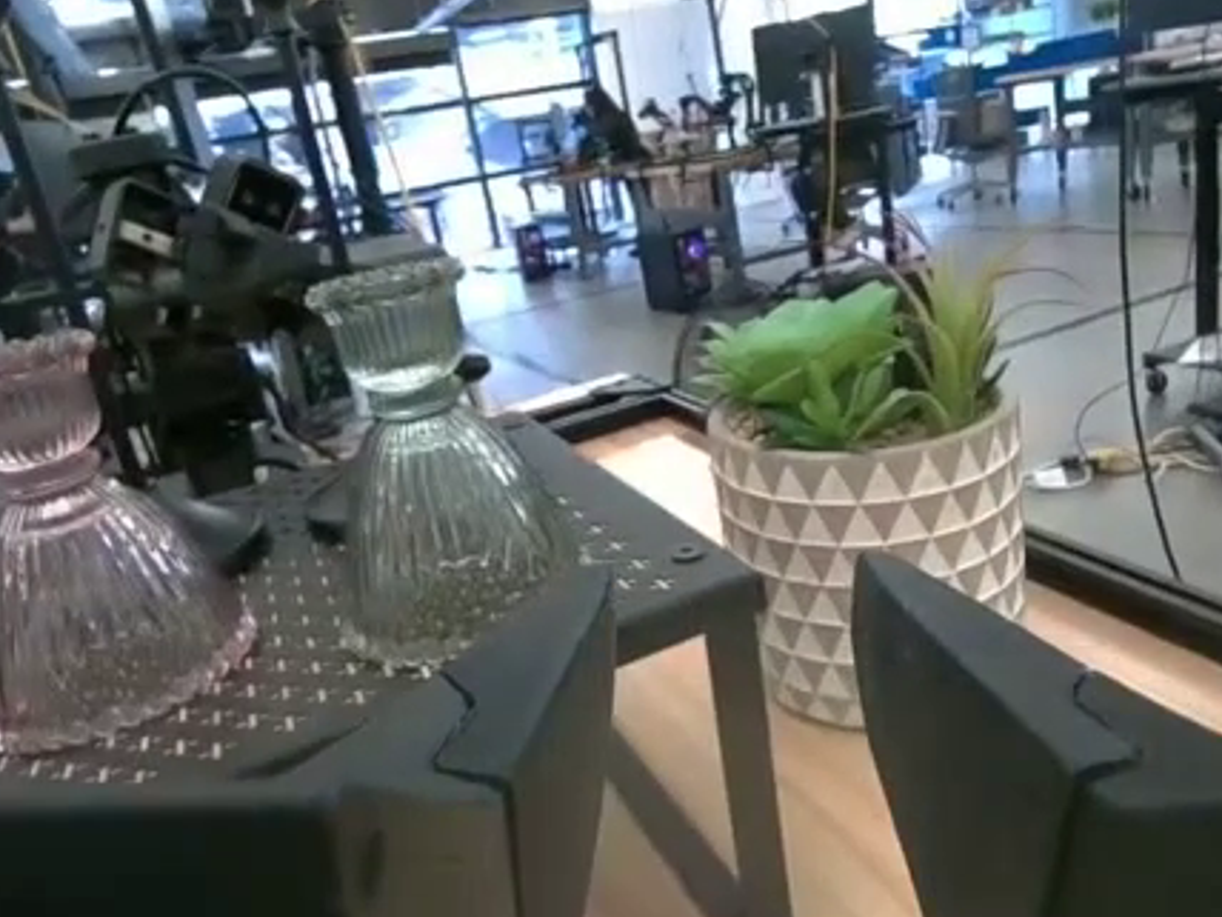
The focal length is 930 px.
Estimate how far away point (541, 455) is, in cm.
36.9
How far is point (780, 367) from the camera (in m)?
0.386
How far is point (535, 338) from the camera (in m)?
5.081
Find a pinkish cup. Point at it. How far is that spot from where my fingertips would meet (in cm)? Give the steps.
Where the fingertips would meet: at (745, 592), depth ≈ 10.9 cm
Pinkish cup: at (49, 532), depth ≈ 22.6 cm
Ahead = object depth - fingertip depth = 22.6 - 10.9 = 11.7 cm
Right of the fingertips ≈ -15.9 cm
Down from the fingertips ≈ 0.6 cm
Straight-line distance = sqrt(ahead^2 + right^2 + down^2) = sqrt(11.7^2 + (-15.9)^2 + 0.6^2) = 19.7 cm
